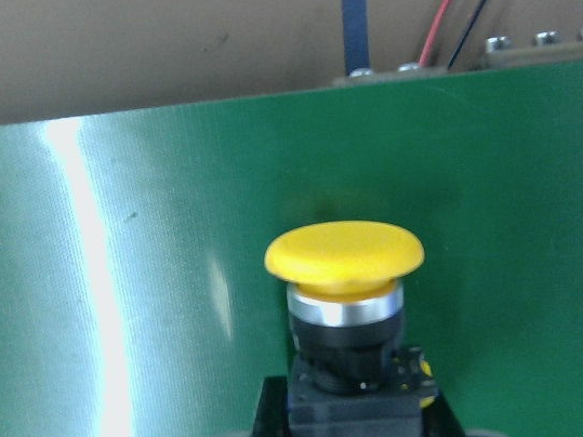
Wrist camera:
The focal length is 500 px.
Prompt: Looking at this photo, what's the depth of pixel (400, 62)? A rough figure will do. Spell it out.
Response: twenty-two centimetres

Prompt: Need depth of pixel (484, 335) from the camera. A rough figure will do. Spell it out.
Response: sixteen centimetres

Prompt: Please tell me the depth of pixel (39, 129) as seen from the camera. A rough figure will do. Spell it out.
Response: sixteen centimetres

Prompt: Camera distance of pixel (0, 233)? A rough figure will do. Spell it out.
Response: sixteen centimetres

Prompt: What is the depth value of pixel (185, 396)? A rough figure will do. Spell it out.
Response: seventeen centimetres

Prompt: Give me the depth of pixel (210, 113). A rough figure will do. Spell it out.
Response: fifteen centimetres

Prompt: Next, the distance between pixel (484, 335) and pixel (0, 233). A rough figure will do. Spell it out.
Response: sixteen centimetres

